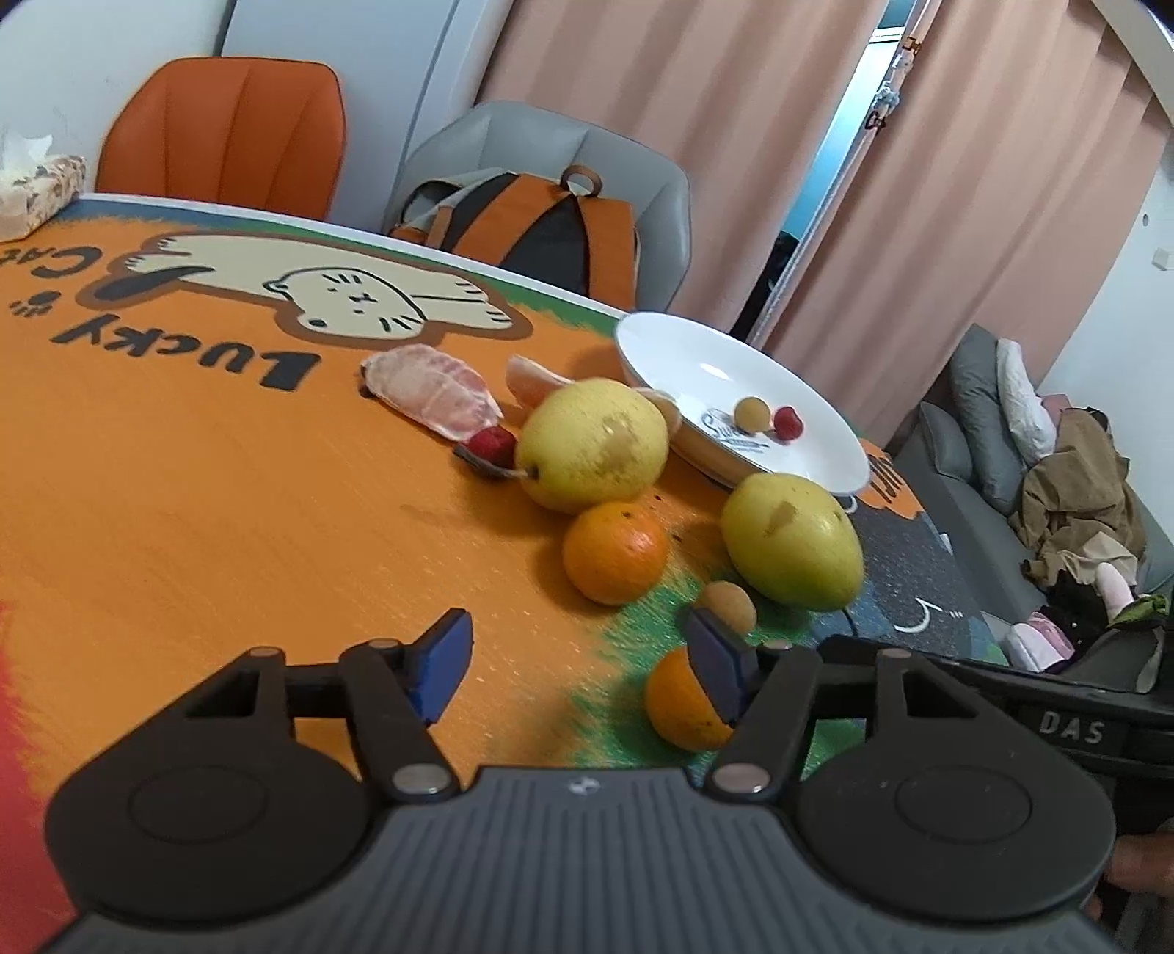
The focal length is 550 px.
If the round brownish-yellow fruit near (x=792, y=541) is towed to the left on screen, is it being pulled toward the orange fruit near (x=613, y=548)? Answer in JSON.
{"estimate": "yes"}
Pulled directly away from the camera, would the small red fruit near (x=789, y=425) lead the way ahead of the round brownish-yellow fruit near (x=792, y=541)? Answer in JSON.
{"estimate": "yes"}
